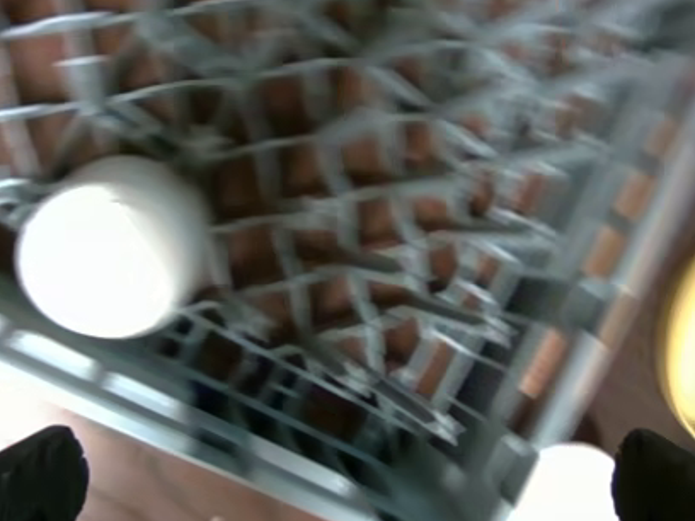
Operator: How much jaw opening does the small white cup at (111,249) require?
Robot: 59 mm.
